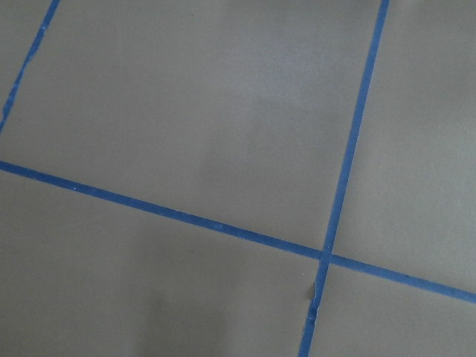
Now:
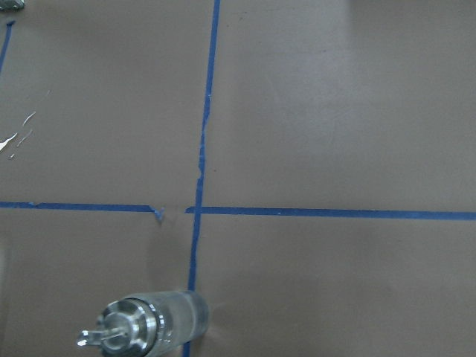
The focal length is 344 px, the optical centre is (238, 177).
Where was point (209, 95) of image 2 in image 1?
[44, 28]
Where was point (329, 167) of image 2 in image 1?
[147, 150]
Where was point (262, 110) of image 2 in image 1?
[98, 63]
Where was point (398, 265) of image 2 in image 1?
[180, 278]
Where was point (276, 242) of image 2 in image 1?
[59, 219]
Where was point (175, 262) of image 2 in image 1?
out of view
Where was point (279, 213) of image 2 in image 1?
[74, 187]
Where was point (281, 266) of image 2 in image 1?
[55, 248]
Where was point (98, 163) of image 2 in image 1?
out of view
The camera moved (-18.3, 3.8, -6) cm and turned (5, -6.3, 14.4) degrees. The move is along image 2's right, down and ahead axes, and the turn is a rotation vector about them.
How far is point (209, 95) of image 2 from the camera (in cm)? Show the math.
Match in image 1: (44, 28)
Lens distortion: small
Corrected for the turn = (44, 28) rotated by (-5, 6.3, -14.4) degrees = (71, 113)
Disparity in x = 71 - 209 = -138 px
Pixels from centre = 71 - 238 = -167 px
Depth = (focal length · move right - pixels from centre · move ahead) / disparity = (344 · (-18.3) - (-167) · (-6)) / (-138) = (-6295.2 - 1002) / (-138) = -7297.2 / (-138) = 52.9 cm
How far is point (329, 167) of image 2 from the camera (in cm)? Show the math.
Match in image 1: (147, 150)
Lens distortion: small
Corrected for the turn = (147, 150) rotated by (-5, 6.3, -14.4) degrees = (186, 198)
Disparity in x = 186 - 329 = -143 px
Pixels from centre = 186 - 238 = -52 px
Depth = (focal length · move right - pixels from centre · move ahead) / disparity = (344 · (-18.3) - (-52) · (-6)) / (-143) = (-6295.2 - 312) / (-143) = -6607.2 / (-143) = 46.2 cm
